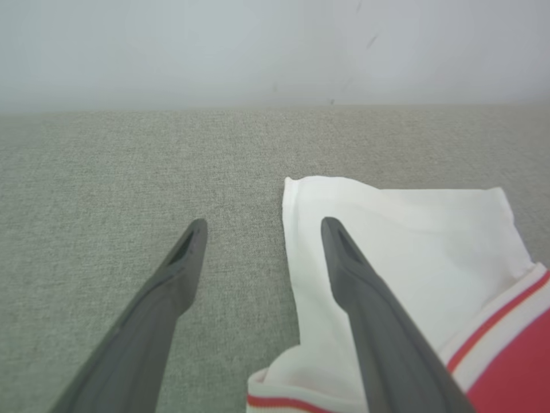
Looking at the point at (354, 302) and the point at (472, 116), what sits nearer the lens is the point at (354, 302).
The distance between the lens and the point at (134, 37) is 297 mm.
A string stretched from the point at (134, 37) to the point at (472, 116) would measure 367 mm.
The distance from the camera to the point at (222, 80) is 358 mm.
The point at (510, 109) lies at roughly 315 mm from the camera.
